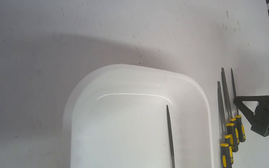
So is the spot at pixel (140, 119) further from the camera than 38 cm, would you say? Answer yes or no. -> No
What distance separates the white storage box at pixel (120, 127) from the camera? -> Roughly 20.3 cm
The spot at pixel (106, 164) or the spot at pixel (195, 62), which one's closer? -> The spot at pixel (106, 164)
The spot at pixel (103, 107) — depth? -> Roughly 20.0 cm
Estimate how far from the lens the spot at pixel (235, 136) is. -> Roughly 27.3 cm
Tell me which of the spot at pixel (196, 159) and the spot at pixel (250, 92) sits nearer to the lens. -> The spot at pixel (196, 159)
